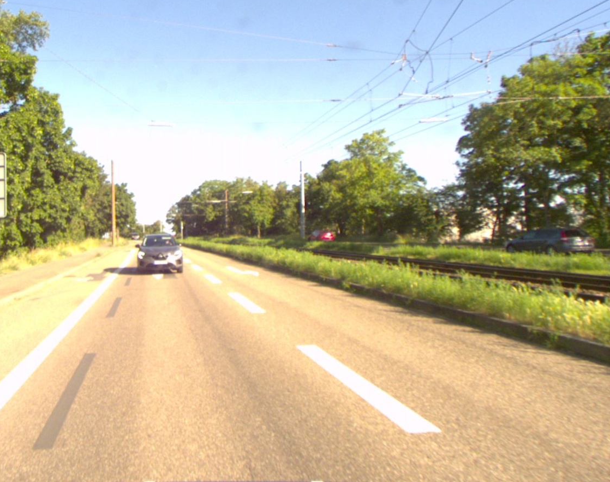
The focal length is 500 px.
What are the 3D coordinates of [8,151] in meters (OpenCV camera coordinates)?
(-13.11, -4.04, 19.45)

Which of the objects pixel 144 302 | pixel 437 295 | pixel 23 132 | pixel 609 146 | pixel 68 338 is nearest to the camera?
pixel 68 338

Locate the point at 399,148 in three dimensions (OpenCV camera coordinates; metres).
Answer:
(9.66, -10.72, 63.24)

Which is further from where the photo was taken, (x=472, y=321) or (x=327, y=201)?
(x=327, y=201)

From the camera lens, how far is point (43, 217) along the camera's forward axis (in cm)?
3035

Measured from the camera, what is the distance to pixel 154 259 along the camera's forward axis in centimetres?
1910

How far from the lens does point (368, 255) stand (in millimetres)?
29947

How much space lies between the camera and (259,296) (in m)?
12.6

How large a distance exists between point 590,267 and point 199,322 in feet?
45.6

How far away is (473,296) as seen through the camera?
9.36m

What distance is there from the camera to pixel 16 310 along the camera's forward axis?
10202mm

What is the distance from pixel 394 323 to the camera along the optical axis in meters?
9.21

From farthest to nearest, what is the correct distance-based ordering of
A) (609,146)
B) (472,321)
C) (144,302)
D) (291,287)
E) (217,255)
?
1. (609,146)
2. (217,255)
3. (291,287)
4. (144,302)
5. (472,321)

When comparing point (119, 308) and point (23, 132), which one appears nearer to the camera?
point (119, 308)

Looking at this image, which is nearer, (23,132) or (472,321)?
(472,321)

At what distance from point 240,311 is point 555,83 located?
32922 millimetres

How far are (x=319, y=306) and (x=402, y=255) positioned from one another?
17.8 meters

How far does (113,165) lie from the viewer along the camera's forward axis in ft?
205

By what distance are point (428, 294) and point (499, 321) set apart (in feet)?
6.87

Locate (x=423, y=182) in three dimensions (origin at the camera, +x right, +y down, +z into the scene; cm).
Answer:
(1134, -621, 5923)

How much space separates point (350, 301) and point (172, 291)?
483 centimetres

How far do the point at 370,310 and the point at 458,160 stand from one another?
110ft

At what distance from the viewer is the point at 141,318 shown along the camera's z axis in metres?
9.34
